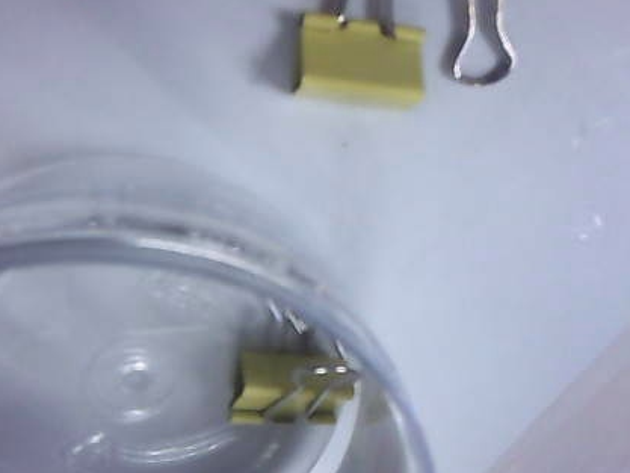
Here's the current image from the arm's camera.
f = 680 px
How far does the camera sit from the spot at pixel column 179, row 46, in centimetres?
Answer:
About 14.1 cm.
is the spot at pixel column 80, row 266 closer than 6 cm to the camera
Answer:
No
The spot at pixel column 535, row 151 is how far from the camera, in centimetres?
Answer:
It's roughly 16.0 cm from the lens.
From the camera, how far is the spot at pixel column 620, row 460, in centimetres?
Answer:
That's 25.5 cm.
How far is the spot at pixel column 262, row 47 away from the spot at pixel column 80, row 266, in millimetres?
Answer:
It's about 57 mm.
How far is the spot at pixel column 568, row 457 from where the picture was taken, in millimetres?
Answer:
The depth is 251 mm.
